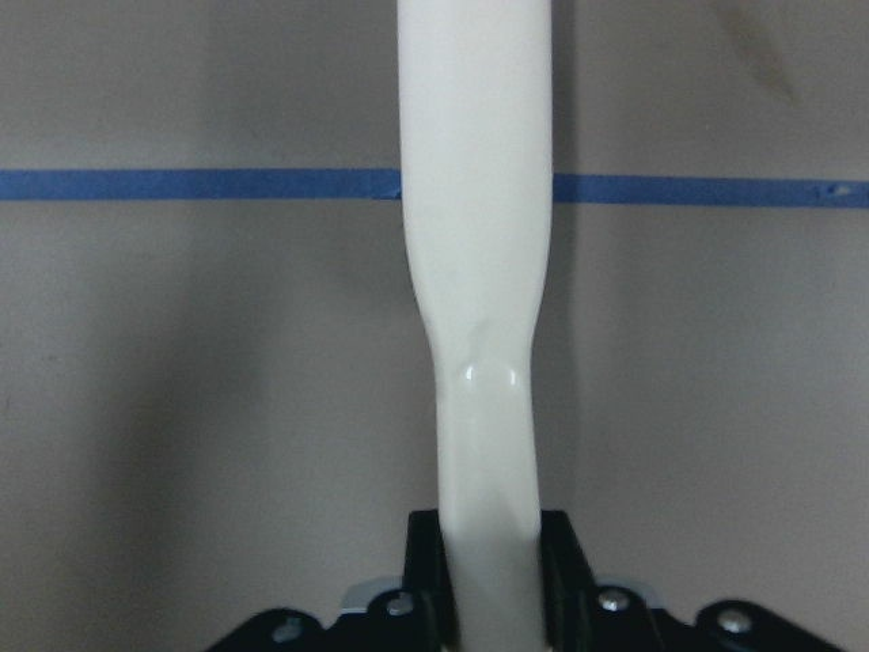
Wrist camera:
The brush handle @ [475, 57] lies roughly 12.1 centimeters from the fingertips.
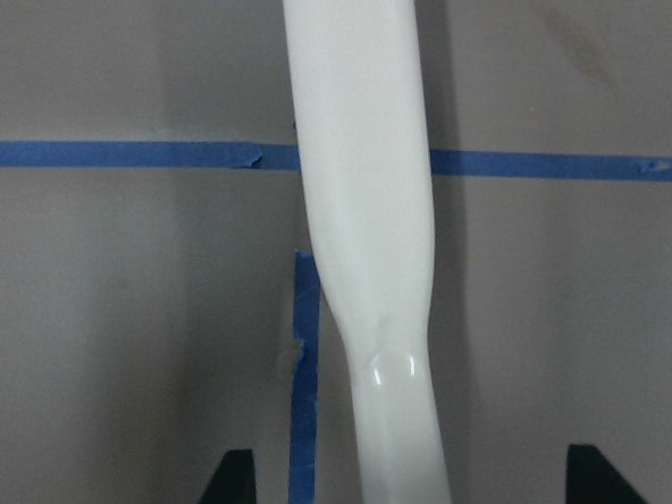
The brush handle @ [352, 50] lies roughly 12.4 centimeters from the fingertips.
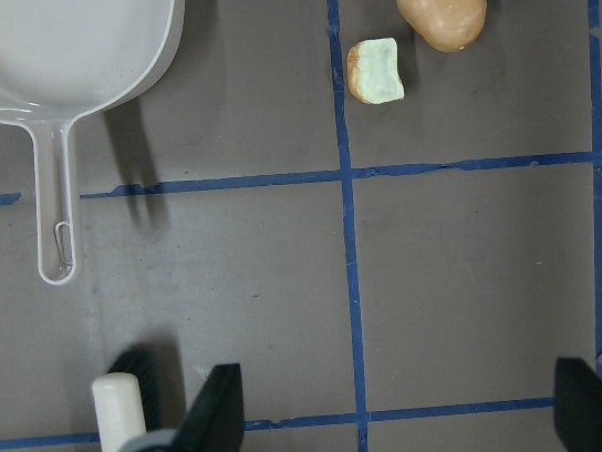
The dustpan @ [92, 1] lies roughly 44.3 centimeters from the fingertips.
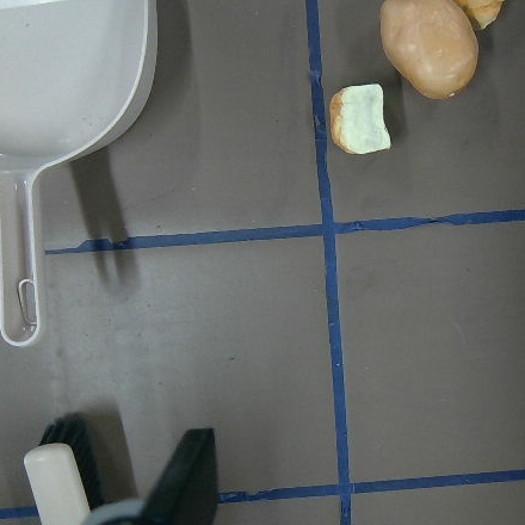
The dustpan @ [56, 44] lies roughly 44.6 centimeters from the fingertips.
